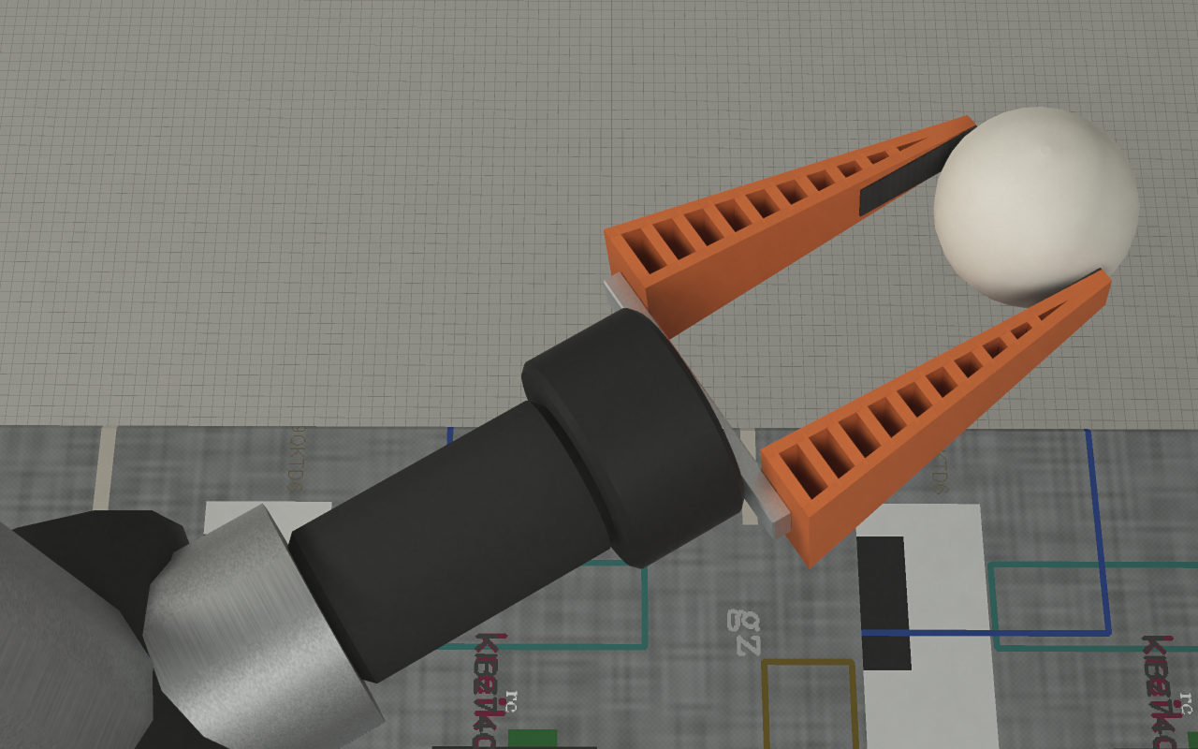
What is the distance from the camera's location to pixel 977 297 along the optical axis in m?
1.50

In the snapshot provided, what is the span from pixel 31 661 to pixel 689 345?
1.10m

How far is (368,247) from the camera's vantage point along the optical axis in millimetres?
1518

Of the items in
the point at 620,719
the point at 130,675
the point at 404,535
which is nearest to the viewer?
the point at 130,675

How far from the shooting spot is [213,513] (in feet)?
2.57

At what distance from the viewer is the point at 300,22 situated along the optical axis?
1598 millimetres

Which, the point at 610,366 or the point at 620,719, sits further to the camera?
the point at 620,719

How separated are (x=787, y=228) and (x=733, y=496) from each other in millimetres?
83

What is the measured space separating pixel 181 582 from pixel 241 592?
1.7 cm

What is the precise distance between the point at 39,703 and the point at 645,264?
216mm

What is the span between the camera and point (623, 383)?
0.49m

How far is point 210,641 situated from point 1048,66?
4.123 feet

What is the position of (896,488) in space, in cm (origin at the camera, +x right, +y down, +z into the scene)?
(8.0, 3.1, 51.4)

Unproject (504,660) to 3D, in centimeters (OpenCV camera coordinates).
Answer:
(-3.8, 11.4, 76.0)

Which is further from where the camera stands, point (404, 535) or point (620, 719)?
point (620, 719)

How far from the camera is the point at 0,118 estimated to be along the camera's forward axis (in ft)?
5.12

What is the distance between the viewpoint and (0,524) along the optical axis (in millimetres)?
416

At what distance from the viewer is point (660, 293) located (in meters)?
0.53

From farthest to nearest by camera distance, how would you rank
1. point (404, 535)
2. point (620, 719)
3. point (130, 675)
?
point (620, 719) > point (404, 535) > point (130, 675)

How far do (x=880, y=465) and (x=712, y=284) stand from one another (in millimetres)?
78

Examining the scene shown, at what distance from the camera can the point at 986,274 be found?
526 millimetres

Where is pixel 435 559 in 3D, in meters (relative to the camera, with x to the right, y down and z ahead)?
(-0.042, 0.047, 0.483)
